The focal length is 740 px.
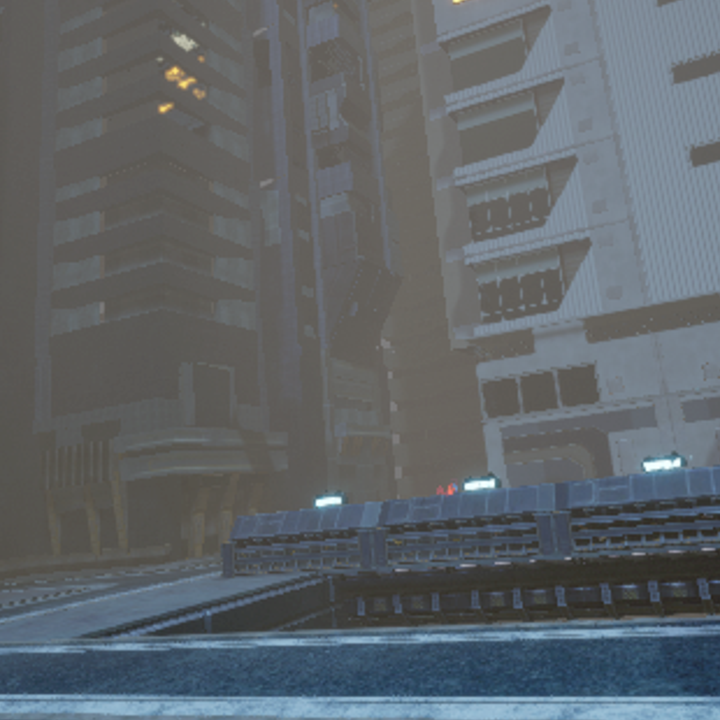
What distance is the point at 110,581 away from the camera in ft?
105

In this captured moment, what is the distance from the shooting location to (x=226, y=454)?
4303 centimetres

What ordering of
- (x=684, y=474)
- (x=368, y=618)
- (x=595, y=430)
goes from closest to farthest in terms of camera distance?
(x=684, y=474) < (x=368, y=618) < (x=595, y=430)

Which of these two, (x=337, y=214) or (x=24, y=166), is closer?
(x=24, y=166)

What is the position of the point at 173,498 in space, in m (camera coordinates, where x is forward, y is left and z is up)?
(41.35, 9.69, -7.09)

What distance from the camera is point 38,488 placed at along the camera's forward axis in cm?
4509

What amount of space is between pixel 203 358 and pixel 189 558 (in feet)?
36.2

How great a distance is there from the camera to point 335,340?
5137 centimetres

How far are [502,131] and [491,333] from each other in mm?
15168

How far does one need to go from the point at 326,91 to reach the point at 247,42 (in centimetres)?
679

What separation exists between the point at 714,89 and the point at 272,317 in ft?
106

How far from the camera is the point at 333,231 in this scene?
2040 inches

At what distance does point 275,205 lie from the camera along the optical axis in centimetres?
5097

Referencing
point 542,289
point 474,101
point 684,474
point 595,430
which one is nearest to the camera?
point 684,474

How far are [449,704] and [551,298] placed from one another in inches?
1717

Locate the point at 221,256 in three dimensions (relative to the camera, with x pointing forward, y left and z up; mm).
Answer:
(47690, 8581, 6739)

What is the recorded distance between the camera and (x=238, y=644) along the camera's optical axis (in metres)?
13.5

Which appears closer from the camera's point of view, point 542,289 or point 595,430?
point 595,430

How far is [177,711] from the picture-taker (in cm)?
948

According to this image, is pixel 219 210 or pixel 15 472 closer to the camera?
pixel 15 472

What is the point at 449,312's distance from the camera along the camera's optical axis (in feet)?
182

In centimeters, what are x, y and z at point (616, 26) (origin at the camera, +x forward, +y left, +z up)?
(4832, -1787, 2324)

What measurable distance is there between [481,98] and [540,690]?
166 ft
